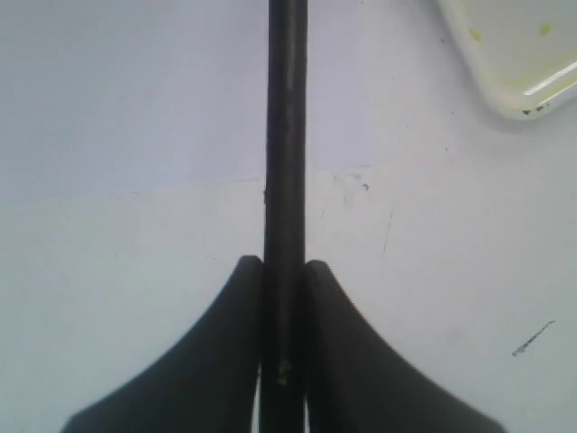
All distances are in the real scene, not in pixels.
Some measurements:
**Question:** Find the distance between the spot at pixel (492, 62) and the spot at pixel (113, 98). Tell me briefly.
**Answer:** Around 21.2 centimetres, point to point.

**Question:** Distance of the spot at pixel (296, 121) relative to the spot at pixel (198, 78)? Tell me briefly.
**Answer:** Somewhere around 14.2 centimetres.

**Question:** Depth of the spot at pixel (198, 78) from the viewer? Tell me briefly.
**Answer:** It's roughly 23.3 centimetres from the lens.

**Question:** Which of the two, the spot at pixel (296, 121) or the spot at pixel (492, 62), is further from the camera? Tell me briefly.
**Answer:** The spot at pixel (492, 62) is further away.

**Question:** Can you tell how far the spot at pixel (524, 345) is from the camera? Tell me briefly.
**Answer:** It's roughly 27.1 centimetres from the lens.

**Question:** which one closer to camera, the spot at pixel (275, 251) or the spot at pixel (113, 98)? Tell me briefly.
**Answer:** the spot at pixel (275, 251)

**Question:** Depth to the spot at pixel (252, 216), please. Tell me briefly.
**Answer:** I'd estimate 24.0 centimetres.

